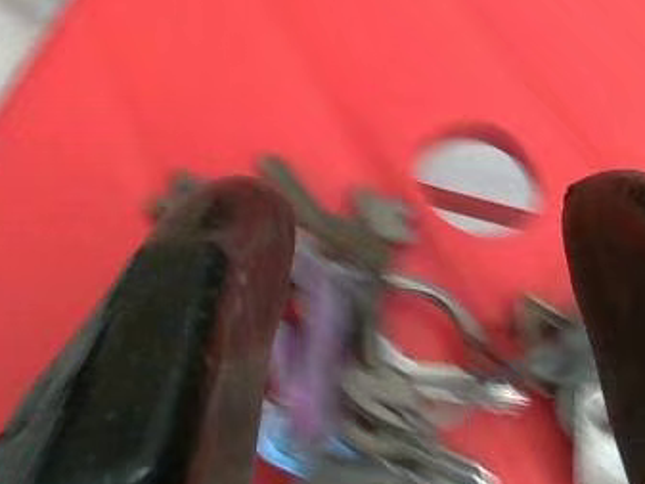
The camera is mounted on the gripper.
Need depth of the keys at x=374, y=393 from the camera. Close to 17cm.
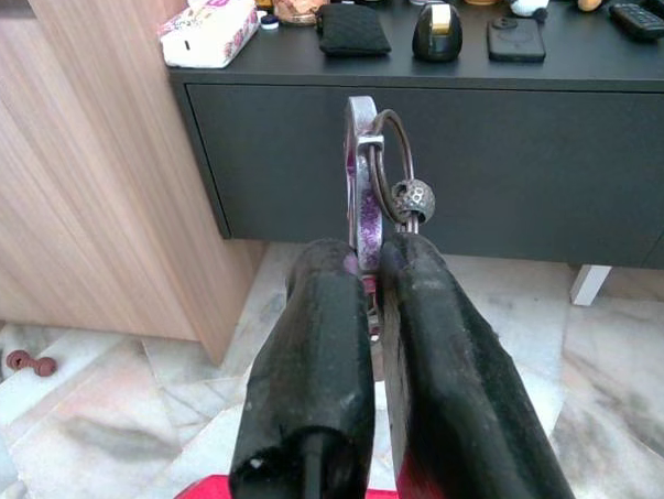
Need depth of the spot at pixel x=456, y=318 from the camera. Close to 6cm.
